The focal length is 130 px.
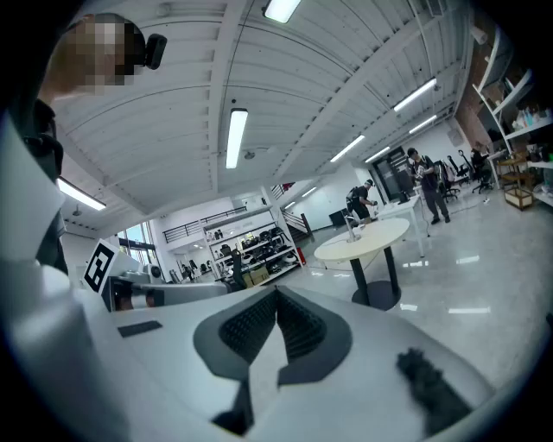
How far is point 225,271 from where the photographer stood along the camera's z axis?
277.2 cm

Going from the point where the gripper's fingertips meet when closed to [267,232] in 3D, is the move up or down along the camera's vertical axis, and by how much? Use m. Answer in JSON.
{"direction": "down", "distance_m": 0.226}

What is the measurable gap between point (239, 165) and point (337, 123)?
2580mm

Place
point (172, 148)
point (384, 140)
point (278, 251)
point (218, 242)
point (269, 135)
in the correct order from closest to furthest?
1. point (172, 148)
2. point (269, 135)
3. point (218, 242)
4. point (278, 251)
5. point (384, 140)

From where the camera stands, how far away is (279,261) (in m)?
3.563

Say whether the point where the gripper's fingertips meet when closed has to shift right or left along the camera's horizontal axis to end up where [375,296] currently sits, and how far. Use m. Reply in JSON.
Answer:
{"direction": "right", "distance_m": 1.125}

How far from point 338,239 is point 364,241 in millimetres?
505

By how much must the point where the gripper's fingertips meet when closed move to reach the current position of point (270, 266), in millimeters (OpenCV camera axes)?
(-206, 1103, 3163)

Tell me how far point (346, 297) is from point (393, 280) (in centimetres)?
63.1

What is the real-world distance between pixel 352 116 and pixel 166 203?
5.201 m

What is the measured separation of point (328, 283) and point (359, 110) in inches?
149.05

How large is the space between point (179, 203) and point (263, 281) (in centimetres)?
300.5

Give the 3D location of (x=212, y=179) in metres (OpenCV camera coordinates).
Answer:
(-1.491, -0.968, 2.668)

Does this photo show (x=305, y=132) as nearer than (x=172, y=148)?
No

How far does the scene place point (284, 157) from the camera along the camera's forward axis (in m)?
3.402

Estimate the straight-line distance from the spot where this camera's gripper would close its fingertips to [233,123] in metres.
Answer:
1.875

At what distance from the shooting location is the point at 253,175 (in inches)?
147.53

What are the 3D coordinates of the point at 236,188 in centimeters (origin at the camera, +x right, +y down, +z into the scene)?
(-126.6, -98.9, 367.5)

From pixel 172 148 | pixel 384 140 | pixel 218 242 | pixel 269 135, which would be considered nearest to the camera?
pixel 172 148

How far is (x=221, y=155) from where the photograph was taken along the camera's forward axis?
2.356m

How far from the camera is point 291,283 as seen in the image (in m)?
2.600

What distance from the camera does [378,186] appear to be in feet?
17.340

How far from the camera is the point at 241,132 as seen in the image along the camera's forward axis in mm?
1550

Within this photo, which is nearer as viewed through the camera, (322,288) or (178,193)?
(322,288)

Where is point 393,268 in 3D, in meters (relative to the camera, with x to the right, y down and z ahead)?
(1.182, 0.477, 1.042)

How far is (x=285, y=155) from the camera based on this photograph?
3.326m

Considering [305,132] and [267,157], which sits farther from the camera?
[267,157]
